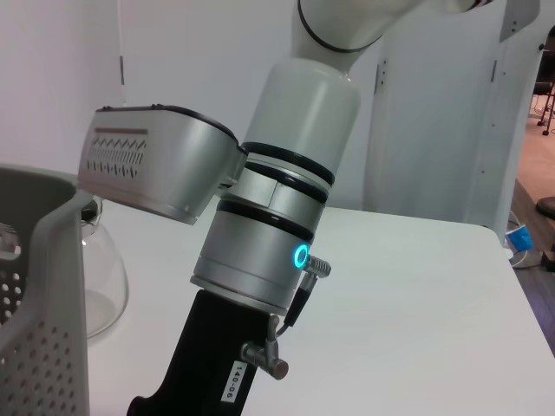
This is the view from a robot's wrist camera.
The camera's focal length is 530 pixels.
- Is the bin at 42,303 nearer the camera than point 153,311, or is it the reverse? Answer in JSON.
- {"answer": "bin at 42,303"}
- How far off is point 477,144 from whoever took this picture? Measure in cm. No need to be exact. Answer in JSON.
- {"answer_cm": 85}
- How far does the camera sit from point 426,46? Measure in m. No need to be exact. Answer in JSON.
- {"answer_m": 0.79}
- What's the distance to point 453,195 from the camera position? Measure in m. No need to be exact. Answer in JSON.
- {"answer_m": 0.88}
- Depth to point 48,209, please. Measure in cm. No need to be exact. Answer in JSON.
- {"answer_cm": 32}
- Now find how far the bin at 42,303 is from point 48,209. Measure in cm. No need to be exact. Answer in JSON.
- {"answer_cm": 9}
